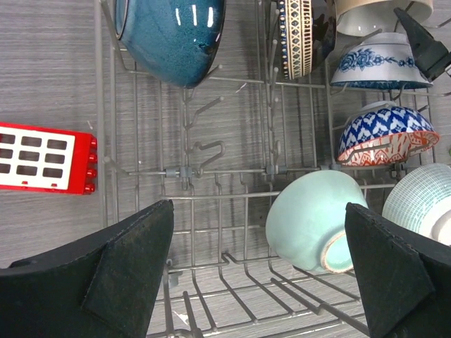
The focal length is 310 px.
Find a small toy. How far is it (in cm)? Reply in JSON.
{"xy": [32, 158], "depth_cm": 29.2}
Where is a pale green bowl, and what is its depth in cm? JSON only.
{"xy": [306, 236], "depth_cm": 29.2}
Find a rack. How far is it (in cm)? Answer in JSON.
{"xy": [227, 270], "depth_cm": 37.6}
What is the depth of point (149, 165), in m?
0.356
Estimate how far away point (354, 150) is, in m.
0.356
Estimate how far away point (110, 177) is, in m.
0.340
